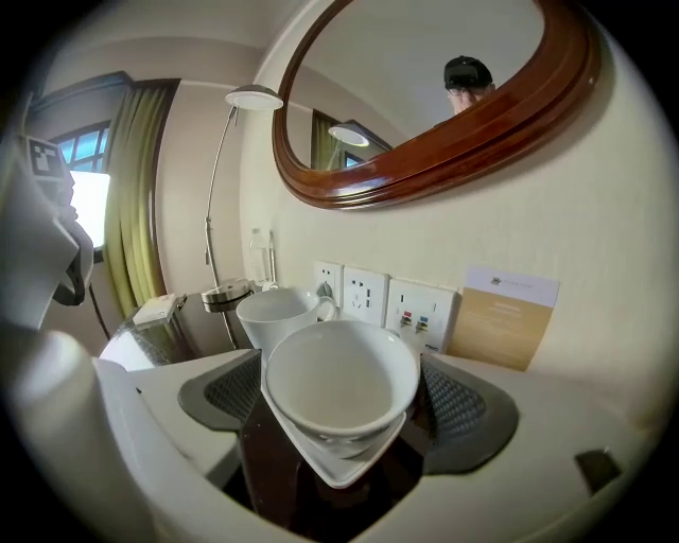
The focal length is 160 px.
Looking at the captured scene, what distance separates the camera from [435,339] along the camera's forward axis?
182 millimetres

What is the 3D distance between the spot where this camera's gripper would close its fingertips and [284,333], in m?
0.05

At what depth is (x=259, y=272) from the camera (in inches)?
22.98

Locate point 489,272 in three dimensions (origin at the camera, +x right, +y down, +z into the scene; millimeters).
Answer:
(151, -3, 132)

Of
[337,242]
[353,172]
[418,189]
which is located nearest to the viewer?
[418,189]

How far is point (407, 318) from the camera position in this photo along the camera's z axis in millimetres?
209

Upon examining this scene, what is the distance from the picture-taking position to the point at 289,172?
0.35m

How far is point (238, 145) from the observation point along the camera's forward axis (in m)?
0.86

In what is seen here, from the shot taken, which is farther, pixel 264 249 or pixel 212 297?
pixel 264 249

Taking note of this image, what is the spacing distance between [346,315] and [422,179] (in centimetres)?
25.9

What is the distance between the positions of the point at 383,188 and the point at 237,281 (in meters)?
0.60

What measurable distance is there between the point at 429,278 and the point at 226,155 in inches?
56.44

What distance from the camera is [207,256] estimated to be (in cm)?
57.6

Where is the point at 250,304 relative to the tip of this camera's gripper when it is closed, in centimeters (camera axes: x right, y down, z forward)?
(-9.6, -2.0, 5.4)

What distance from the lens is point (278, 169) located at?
0.39 m

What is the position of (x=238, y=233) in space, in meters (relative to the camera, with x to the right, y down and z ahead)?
(-0.780, -0.304, 1.033)

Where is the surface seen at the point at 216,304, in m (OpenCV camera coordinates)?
(-0.404, 0.096, 0.426)

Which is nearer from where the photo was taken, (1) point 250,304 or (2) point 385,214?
(1) point 250,304

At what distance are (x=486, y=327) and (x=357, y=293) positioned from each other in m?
0.19

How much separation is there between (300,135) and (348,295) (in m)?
0.41

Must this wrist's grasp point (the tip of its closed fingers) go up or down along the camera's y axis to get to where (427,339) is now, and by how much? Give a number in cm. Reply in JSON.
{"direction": "down", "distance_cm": 3.4}

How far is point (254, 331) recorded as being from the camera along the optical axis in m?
0.12

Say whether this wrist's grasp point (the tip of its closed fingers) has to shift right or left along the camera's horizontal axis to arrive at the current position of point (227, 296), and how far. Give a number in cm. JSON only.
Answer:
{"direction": "left", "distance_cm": 36.9}

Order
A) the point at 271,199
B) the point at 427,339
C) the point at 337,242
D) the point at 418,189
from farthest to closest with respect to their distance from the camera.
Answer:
1. the point at 271,199
2. the point at 337,242
3. the point at 427,339
4. the point at 418,189

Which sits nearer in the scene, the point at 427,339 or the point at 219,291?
the point at 427,339

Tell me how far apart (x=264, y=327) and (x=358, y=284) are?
0.570ft

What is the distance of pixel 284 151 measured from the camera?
367 mm
